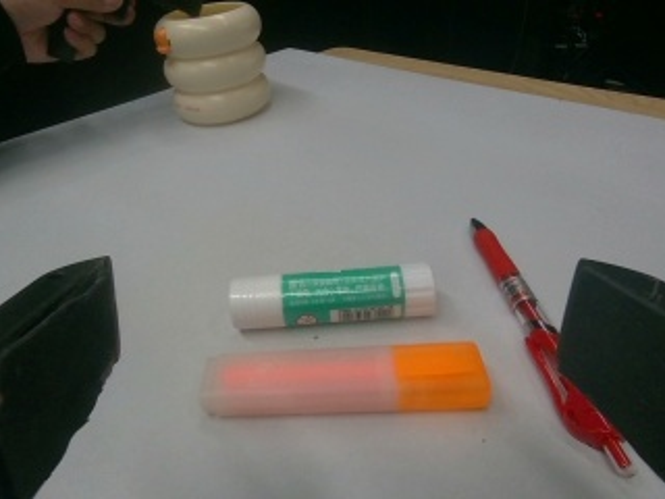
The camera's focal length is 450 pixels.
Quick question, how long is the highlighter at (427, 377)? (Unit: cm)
11.4 cm.
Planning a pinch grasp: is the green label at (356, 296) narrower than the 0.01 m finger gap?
No.
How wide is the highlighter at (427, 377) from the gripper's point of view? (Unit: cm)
2.6 cm.
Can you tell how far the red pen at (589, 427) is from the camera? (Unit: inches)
6.3 in.
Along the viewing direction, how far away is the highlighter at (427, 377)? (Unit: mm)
174 mm.
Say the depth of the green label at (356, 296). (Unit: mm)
208 mm.
